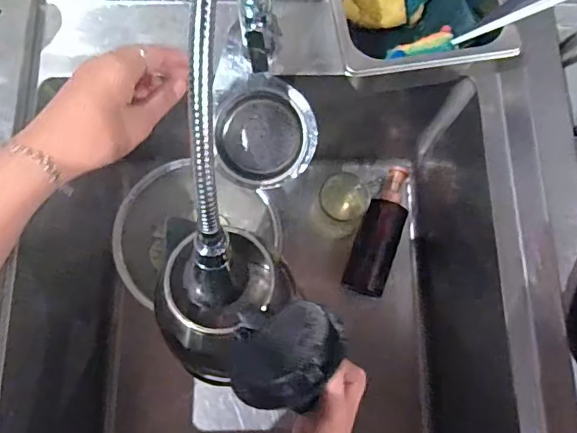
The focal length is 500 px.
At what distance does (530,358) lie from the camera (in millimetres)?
494

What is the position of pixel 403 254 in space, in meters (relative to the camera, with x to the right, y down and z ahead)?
(0.183, 0.058, 0.798)

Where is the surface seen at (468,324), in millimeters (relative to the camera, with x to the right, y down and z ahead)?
(217, 129, 609)

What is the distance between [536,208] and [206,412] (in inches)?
21.06

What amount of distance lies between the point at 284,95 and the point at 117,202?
34.3 centimetres

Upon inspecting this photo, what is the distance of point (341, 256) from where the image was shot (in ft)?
2.718

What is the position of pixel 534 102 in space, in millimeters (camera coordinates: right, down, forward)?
(266, -123, 539)

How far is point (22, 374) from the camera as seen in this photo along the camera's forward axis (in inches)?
21.07

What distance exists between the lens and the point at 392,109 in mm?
722

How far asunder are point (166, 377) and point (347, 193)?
420 mm

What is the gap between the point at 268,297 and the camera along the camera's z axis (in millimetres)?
442

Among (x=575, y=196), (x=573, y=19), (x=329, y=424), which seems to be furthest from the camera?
(x=573, y=19)

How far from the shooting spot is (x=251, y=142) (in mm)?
631

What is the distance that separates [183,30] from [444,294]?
488 millimetres

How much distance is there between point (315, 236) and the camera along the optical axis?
0.836 m

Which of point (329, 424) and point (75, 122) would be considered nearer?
point (75, 122)

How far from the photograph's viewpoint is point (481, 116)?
0.552 m

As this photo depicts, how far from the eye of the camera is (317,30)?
58.7 centimetres

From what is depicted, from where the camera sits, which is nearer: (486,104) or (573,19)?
(486,104)

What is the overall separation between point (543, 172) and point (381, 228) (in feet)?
0.887

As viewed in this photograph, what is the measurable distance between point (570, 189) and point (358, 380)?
29.1 centimetres

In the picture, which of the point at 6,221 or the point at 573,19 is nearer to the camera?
the point at 6,221

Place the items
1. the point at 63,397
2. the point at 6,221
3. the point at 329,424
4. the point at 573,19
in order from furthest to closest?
the point at 573,19 > the point at 63,397 > the point at 329,424 > the point at 6,221
